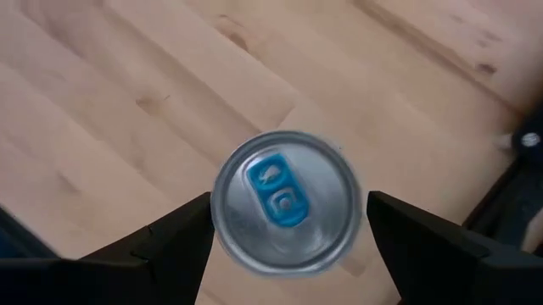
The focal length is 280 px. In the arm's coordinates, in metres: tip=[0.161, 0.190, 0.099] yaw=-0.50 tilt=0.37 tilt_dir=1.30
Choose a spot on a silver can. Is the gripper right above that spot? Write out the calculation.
Silver can: pixel (287, 210)
Spot straight below the gripper: (295, 200)
Offset right in the picture: about -0.003 m
Offset up in the picture: about -0.001 m
Picture right, in the arm's axes = (cos(yaw), sin(yaw)) = (cos(-0.50), sin(-0.50)) = (0.878, -0.479)
Picture up, in the arm's axes = (-sin(yaw), cos(yaw)) = (0.479, 0.878)
Move = offset right * picture right + offset up * picture up = -0.003 * (0.878, -0.479) + (-0.001) * (0.479, 0.878) = (-0.003, 0.001) m
Goal = tip + move = (0.161, 0.190) + (-0.003, 0.001) = (0.158, 0.191) m
Length of the move = sqrt((-0.003)^2 + 0.001^2) = 0.003 m
Lined up (within 0.02 m)? 0.003 < 0.02, so yes
